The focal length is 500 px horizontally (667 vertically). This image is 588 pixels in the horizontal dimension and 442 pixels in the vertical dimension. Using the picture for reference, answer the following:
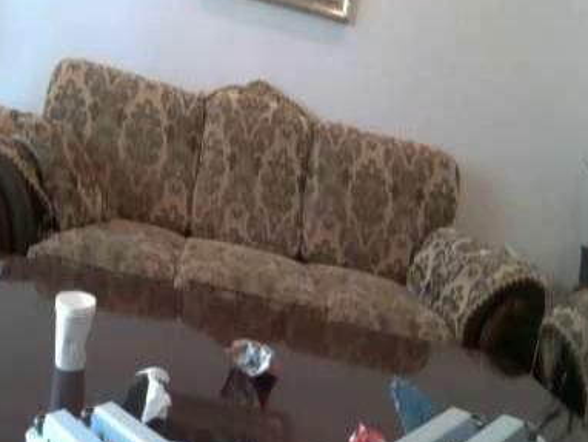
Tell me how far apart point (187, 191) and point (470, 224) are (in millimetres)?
1590

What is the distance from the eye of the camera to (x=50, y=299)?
112.2 cm

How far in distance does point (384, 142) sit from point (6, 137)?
5.600 ft

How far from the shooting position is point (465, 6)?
279.2 cm

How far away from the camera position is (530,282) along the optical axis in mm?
1973

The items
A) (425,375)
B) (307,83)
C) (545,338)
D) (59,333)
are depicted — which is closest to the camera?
(59,333)

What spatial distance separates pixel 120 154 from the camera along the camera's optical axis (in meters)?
2.265

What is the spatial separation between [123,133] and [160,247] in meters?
0.563

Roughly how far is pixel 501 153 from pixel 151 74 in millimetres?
1946

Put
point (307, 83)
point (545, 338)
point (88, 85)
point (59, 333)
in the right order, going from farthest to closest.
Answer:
point (307, 83) > point (88, 85) > point (545, 338) > point (59, 333)

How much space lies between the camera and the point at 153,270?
176.7 cm

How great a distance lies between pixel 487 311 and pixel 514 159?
3.913ft

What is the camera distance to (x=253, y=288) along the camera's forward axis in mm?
1818

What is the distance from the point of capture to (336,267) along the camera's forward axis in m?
2.400

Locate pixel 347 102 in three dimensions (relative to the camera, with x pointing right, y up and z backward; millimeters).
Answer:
(278, 482, -2758)

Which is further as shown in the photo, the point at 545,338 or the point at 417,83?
the point at 417,83

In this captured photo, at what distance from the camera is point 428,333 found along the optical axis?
6.314ft

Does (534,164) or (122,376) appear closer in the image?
(122,376)

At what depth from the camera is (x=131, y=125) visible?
2288mm

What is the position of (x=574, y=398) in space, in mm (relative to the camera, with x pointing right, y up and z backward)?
(975, -466, -1856)

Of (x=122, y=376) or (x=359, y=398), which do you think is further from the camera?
(x=359, y=398)

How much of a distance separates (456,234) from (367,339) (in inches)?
44.65

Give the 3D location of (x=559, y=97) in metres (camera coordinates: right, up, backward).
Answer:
(1.452, 0.510, -2.928)
